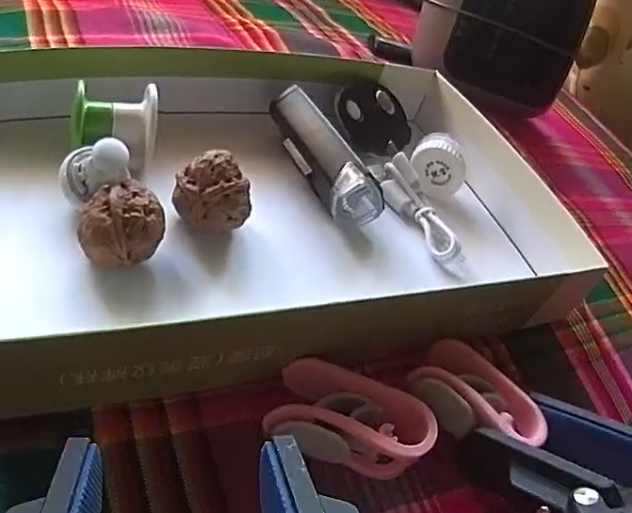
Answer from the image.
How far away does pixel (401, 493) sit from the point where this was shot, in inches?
About 6.4 inches
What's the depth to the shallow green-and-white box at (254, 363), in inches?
About 6.2 inches
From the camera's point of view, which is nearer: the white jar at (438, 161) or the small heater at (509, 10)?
The white jar
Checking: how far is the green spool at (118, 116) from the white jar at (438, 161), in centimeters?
About 14.4 centimeters
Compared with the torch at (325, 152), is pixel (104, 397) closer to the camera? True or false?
True
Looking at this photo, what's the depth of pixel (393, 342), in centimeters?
About 18.7 centimeters
